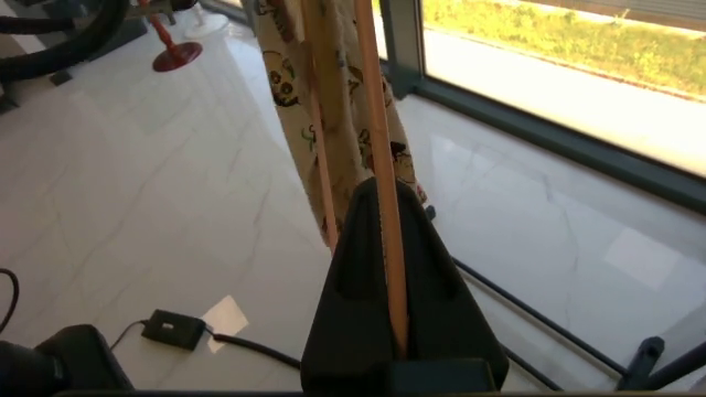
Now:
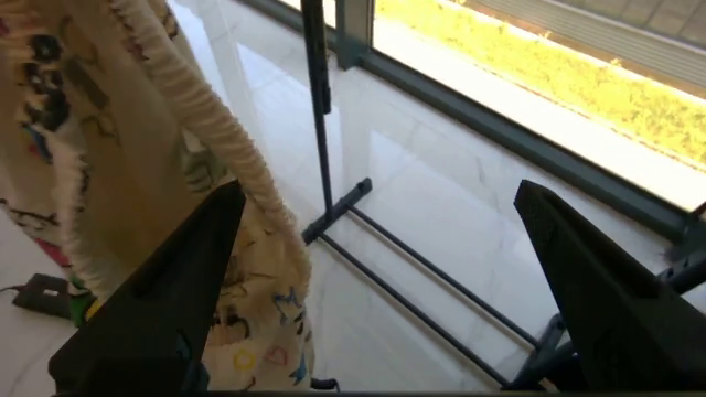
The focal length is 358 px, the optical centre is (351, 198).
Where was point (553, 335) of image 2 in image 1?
[643, 362]
